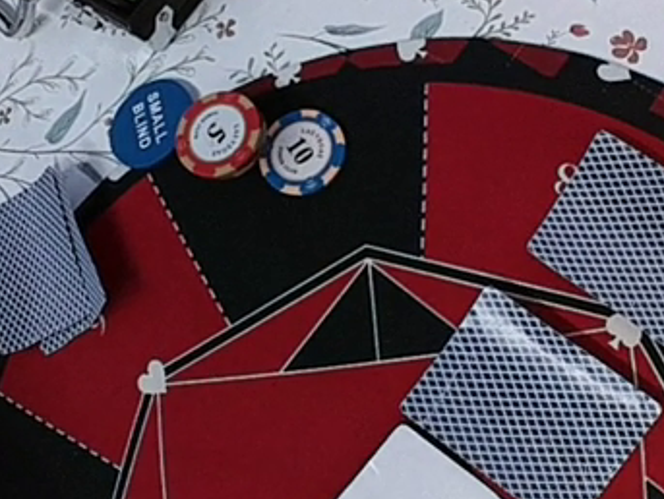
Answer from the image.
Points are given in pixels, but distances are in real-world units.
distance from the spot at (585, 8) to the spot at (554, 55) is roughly 3 cm
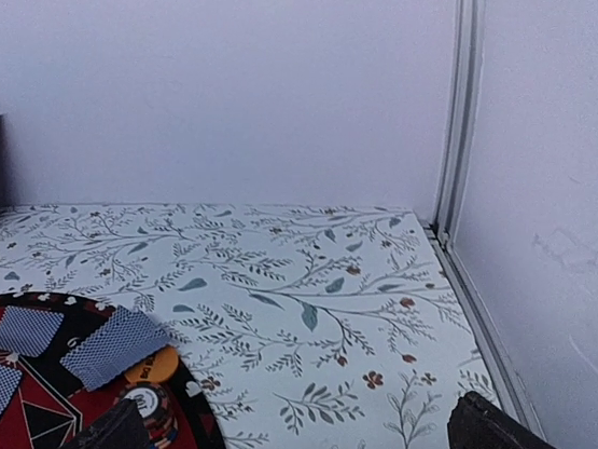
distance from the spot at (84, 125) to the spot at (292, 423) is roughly 52 cm
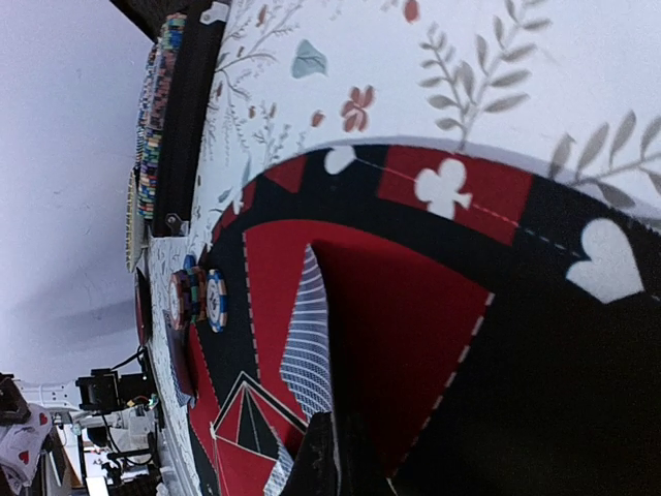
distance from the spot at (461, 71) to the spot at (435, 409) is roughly 8 cm
